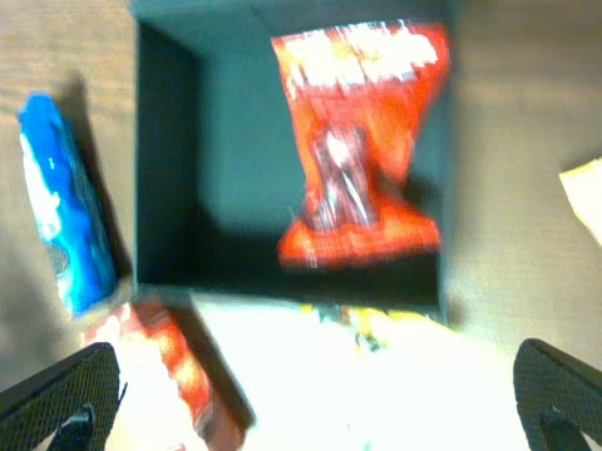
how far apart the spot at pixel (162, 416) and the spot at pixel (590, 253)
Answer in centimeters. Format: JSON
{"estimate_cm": 33.0}
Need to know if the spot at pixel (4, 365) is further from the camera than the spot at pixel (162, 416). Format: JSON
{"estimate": true}
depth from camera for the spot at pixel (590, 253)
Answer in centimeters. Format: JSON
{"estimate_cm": 26.2}
